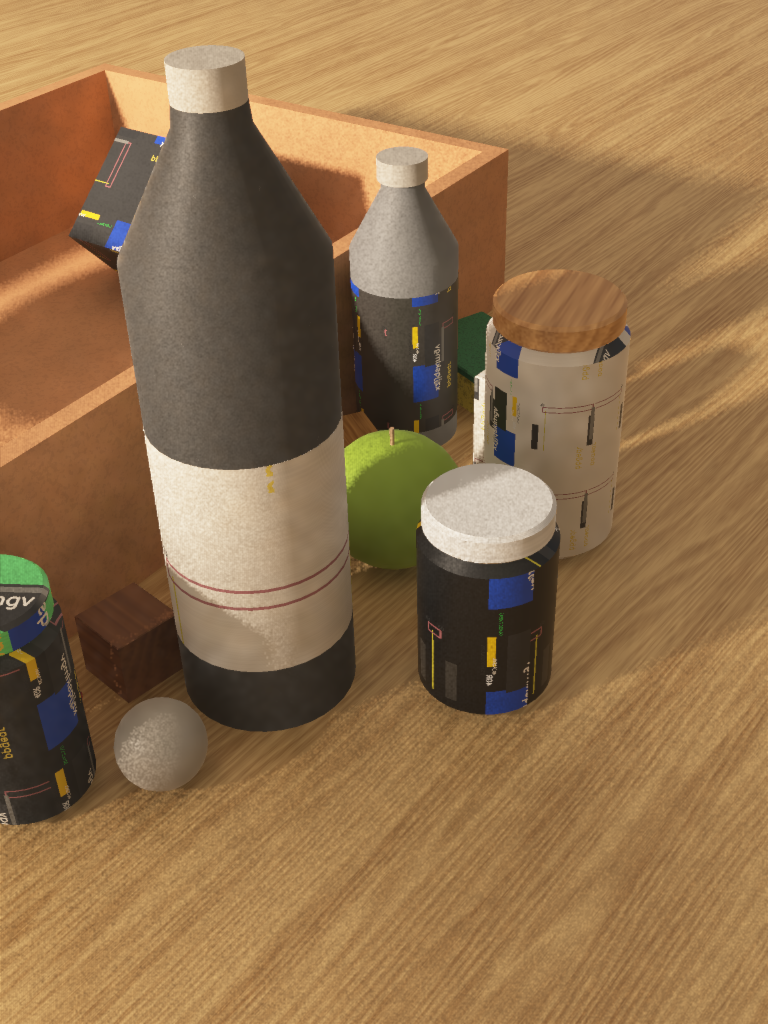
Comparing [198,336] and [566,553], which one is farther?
[566,553]

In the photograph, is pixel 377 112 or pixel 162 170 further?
pixel 377 112

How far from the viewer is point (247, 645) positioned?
23.29 inches

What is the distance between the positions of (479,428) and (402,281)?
10.1 centimetres

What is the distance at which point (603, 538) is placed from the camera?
729 mm

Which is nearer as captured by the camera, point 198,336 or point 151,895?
point 198,336

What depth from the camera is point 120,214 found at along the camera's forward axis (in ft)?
3.160

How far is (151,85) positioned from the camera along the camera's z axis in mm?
1065

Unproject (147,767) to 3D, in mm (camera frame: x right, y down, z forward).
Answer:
(-105, 114, 571)

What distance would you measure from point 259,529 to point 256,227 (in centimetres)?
13.3

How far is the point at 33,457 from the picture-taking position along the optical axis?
0.619 meters

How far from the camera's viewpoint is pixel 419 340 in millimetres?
771

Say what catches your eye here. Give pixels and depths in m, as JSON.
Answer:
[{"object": "ball", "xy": [160, 744], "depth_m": 0.570}]

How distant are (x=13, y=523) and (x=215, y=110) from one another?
24.4 cm

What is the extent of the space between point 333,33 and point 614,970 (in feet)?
4.317

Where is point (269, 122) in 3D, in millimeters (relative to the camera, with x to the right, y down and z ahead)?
(-90, -308, 1012)

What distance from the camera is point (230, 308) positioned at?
0.490 m

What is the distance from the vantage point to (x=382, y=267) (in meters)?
0.745
